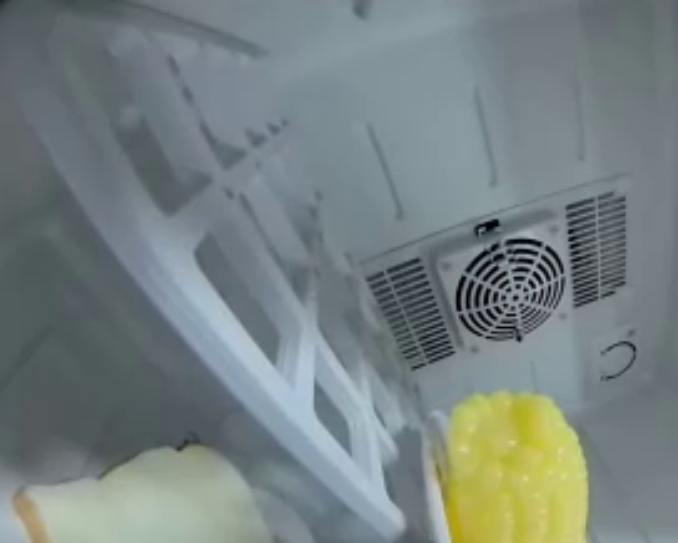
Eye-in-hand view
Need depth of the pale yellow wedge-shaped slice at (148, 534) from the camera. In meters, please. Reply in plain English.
I'd say 0.152 metres.
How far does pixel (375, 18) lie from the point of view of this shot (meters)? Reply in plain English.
The camera is 0.170 metres from pixel (375, 18).
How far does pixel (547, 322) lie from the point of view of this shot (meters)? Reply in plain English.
Depth: 0.246 metres.
